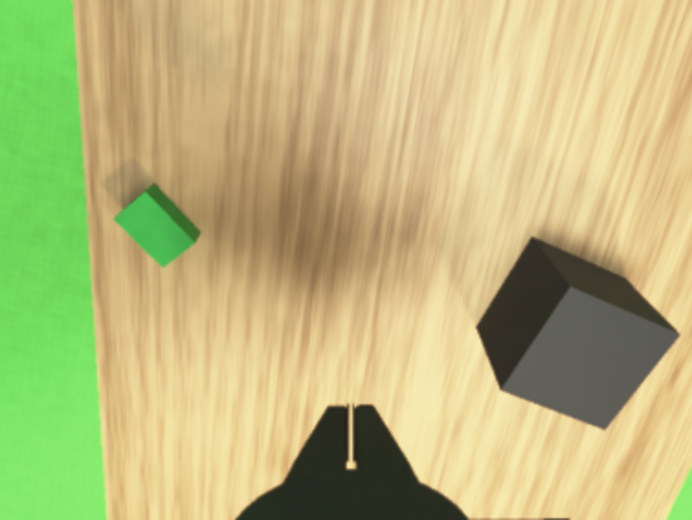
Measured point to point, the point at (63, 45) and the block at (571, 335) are 0.223m apart.
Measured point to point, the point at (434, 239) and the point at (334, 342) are 0.069m apart.
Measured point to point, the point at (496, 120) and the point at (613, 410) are 0.128m apart.
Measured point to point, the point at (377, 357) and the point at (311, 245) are 0.066m apart.
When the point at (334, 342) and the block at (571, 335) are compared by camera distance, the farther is the point at (334, 342).
